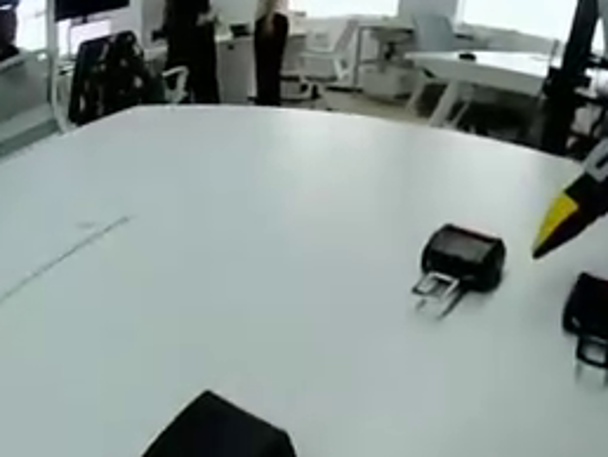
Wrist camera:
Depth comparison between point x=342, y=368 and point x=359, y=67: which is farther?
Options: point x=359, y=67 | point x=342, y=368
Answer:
point x=359, y=67
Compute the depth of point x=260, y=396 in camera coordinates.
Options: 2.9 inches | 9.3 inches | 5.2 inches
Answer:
9.3 inches
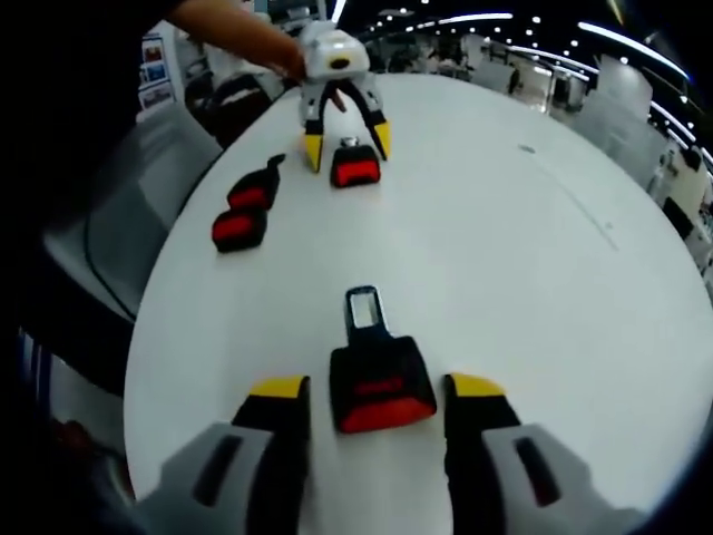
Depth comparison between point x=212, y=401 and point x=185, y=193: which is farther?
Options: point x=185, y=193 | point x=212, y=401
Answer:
point x=185, y=193
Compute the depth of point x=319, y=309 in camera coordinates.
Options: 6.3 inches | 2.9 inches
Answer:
6.3 inches
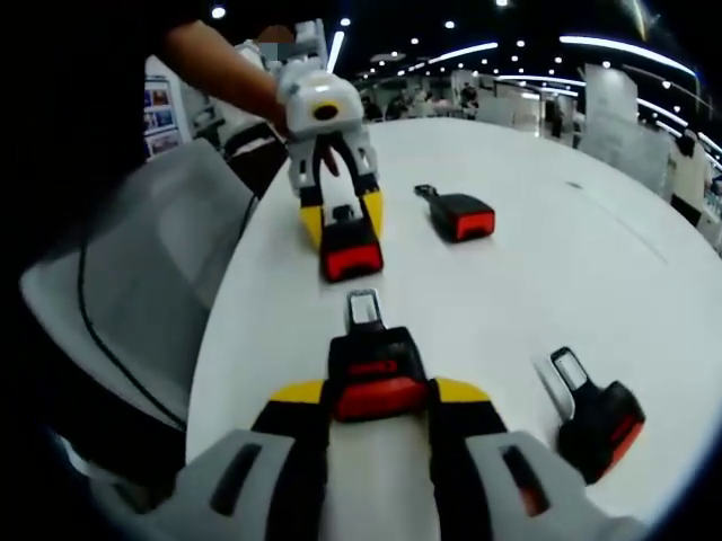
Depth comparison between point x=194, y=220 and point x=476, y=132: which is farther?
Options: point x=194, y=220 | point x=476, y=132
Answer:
point x=476, y=132
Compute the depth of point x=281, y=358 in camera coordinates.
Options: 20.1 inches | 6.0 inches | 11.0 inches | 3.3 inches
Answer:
6.0 inches
